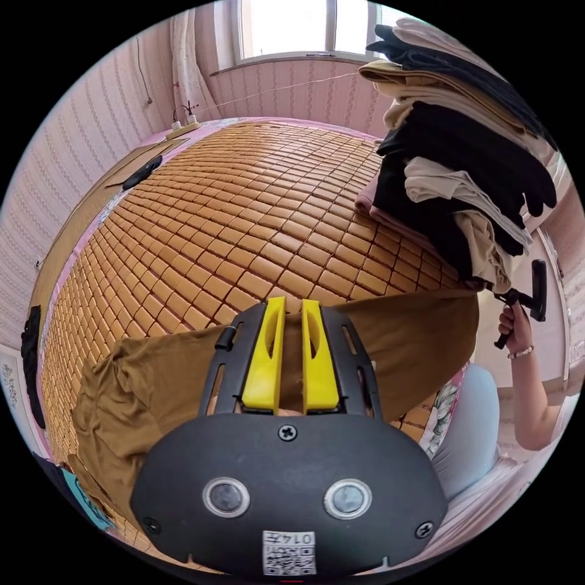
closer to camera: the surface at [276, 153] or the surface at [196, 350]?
Closer: the surface at [196, 350]
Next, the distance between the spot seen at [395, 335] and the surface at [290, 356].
About 123 mm, straight-line.
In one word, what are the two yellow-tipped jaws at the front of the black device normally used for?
gripping
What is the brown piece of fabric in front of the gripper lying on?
a tiled-pattern mat on the bed
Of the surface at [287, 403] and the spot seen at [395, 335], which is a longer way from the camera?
The spot seen at [395, 335] is further away.
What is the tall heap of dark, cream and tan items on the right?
a stack of folded clothes
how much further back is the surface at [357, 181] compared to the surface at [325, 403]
Around 225 mm, I think.
